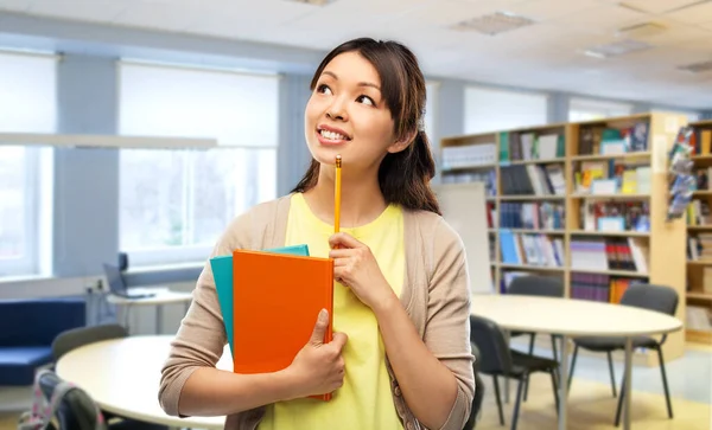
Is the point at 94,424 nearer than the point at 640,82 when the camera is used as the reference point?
Yes

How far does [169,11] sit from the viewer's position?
16.7ft

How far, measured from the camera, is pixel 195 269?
6.41 m

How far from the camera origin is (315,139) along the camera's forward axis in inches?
36.9

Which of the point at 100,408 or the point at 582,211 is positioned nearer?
the point at 100,408

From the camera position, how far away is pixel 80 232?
19.0ft

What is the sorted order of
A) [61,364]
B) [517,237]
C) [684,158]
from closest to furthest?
[61,364], [684,158], [517,237]

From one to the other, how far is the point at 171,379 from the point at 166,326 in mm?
5392

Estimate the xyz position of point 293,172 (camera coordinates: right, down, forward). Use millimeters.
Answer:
(-693, -475, 7113)

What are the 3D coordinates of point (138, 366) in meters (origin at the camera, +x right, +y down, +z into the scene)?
(-0.91, 0.63, 2.67)

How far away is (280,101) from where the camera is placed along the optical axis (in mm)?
6965

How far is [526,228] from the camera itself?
21.0ft

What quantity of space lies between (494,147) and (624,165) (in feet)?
4.69

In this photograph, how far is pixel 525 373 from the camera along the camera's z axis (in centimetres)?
360

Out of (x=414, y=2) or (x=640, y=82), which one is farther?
(x=640, y=82)

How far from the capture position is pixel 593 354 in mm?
5879

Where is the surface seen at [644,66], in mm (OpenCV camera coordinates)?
(3456, -1774, 7645)

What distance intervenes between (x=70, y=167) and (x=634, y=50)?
5.70 m

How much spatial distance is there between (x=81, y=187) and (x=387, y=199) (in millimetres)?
5387

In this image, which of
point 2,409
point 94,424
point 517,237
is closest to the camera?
point 94,424

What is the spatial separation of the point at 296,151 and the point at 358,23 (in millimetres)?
1928

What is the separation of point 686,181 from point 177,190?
4.75 m

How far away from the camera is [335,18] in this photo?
5.38 metres
